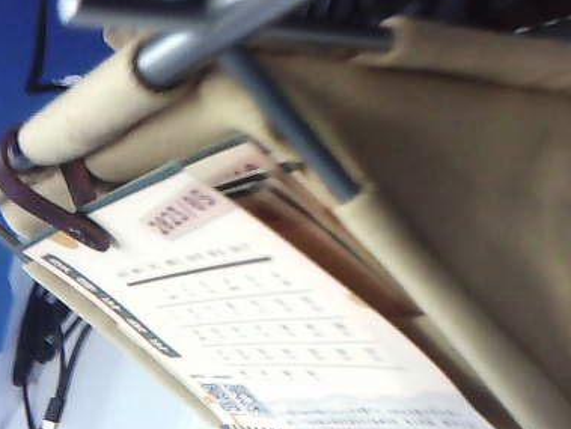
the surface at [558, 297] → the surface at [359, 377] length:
2.2 inches
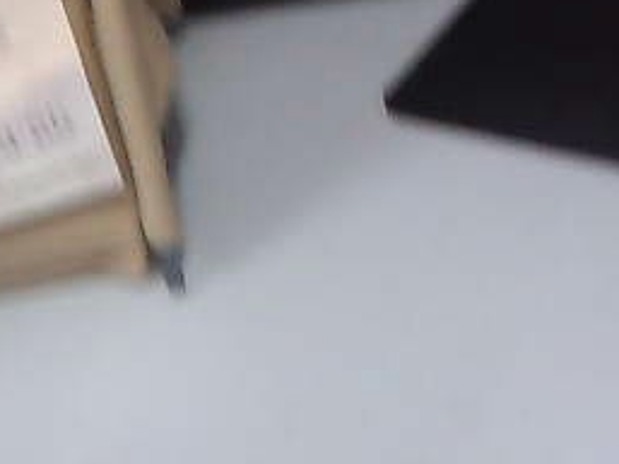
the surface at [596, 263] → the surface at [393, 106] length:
3.4 inches
